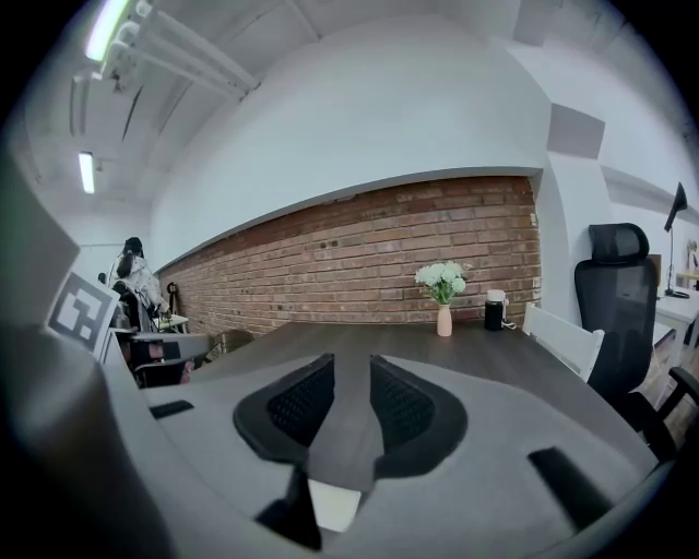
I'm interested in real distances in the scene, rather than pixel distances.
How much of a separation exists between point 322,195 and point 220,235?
92.7 cm

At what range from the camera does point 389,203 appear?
2.478 feet

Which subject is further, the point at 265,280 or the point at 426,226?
the point at 265,280

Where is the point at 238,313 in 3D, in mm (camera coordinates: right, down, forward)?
(-953, 335, 1217)

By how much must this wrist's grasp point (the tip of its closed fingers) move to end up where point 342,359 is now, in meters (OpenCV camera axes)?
(-0.024, 0.239, 0.419)

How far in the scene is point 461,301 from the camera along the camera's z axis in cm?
68.1

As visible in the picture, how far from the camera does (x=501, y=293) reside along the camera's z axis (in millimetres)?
503

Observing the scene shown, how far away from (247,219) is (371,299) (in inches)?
35.08

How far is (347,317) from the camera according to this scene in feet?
2.88

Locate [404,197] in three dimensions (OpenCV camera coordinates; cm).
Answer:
(25.3, -37.0, 72.8)

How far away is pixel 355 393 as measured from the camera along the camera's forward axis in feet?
1.18

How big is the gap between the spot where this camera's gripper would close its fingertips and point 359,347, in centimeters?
53.9

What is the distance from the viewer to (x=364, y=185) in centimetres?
67.0

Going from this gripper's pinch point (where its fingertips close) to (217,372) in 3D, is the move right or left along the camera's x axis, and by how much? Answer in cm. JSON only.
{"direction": "left", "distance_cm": 46.2}

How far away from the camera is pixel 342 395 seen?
0.36 meters

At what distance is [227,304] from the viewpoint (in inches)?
49.80

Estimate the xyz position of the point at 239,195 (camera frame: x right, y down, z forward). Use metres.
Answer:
(-0.746, -0.523, 0.918)

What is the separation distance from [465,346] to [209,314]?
85.25 inches

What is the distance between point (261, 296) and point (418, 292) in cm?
102.5

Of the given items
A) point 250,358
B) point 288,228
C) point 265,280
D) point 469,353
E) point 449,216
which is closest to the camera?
point 469,353

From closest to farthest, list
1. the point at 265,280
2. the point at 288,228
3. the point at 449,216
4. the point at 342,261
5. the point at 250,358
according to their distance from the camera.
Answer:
the point at 250,358
the point at 449,216
the point at 342,261
the point at 288,228
the point at 265,280

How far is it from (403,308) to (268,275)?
879 mm

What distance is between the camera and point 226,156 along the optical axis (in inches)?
37.85

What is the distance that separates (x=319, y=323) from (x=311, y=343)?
245 millimetres

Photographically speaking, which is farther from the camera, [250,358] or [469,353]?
[250,358]

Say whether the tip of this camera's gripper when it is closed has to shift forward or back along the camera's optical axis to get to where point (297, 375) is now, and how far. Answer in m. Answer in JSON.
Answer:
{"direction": "back", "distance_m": 0.030}

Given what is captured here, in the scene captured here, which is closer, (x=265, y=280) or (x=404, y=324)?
(x=404, y=324)
